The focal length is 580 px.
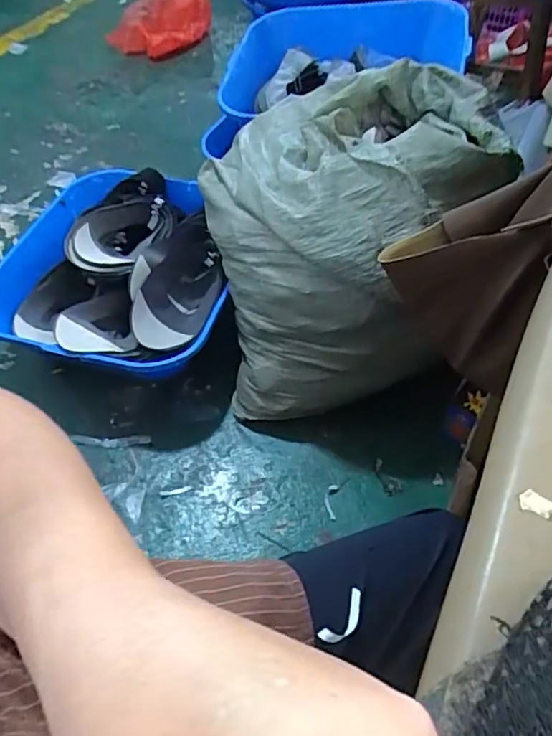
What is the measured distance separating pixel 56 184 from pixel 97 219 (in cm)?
46.4

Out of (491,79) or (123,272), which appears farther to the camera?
(491,79)

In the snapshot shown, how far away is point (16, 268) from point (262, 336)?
0.676 metres

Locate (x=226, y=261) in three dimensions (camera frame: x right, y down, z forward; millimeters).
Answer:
(-93, -198, 1070)

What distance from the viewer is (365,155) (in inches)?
34.06

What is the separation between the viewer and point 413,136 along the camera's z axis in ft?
2.775

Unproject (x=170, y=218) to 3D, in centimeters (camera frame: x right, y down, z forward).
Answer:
(-24.2, -34.5, 132.8)

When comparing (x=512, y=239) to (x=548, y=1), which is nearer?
(x=512, y=239)

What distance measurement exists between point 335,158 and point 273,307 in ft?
0.913

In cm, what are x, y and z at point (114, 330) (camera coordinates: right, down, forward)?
(-35.4, -8.3, 126.3)

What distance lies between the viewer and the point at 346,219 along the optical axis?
34.89 inches

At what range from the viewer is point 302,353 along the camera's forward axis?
41.78 inches

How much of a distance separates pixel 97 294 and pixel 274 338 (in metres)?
0.453

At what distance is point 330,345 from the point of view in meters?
1.032

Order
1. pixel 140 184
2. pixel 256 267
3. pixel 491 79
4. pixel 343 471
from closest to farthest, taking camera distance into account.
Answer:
pixel 256 267 → pixel 343 471 → pixel 140 184 → pixel 491 79

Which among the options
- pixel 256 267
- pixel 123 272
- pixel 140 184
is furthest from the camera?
pixel 140 184

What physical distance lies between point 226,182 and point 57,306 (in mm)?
541

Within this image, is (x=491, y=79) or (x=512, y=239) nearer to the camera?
(x=512, y=239)

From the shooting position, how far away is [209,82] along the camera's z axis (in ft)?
5.860

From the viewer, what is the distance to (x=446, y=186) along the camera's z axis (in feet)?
2.779

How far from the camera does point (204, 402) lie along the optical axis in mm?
1268

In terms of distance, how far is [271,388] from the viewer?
1.131 metres

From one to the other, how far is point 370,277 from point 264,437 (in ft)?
1.388
